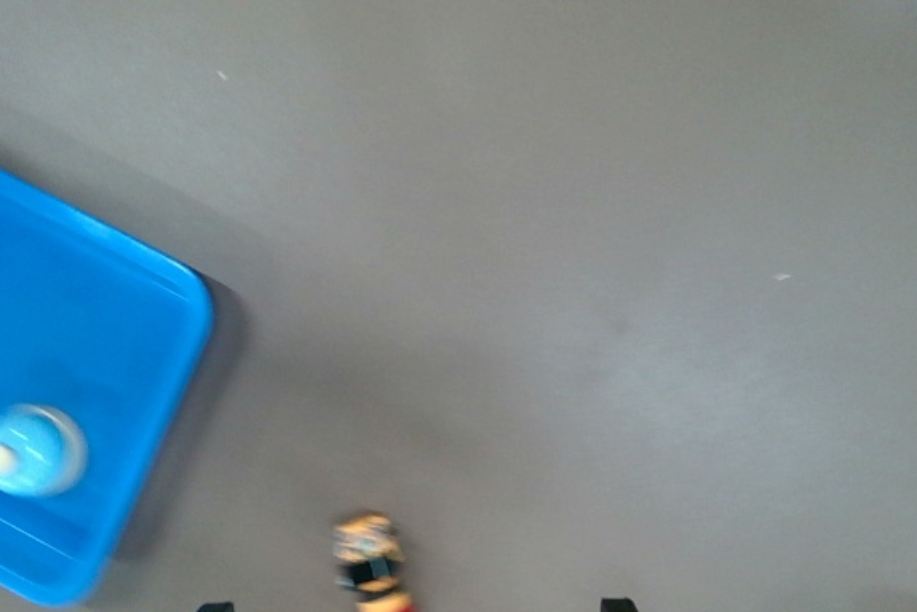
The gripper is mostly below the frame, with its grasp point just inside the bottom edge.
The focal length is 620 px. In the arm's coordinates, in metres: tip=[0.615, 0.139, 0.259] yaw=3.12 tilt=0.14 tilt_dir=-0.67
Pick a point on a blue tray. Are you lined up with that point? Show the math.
Blue tray: at (69, 318)
Going straight down, the gripper lands at: (482, 460)
Offset right in the image ≈ -0.298 m
Offset up in the image ≈ 0.103 m
Image right, in the arm's axes = (cos(yaw), sin(yaw)) = (cos(3.12), sin(3.12)) = (-1.000, 0.022)
Image up, in the arm's axes = (-sin(yaw), cos(yaw)) = (-0.022, -1.000)
Move = offset right * image right + offset up * image up = -0.298 * (-1.000, 0.022) + 0.103 * (-0.022, -1.000) = (0.296, -0.110) m
New position = tip + move = (0.615, 0.139) + (0.296, -0.110) = (0.911, 0.029) m
Distance to move = sqrt(0.296^2 + (-0.110)^2) = 0.316 m
Lined up (within 0.02 m)? 0.316 >= 0.02, so no
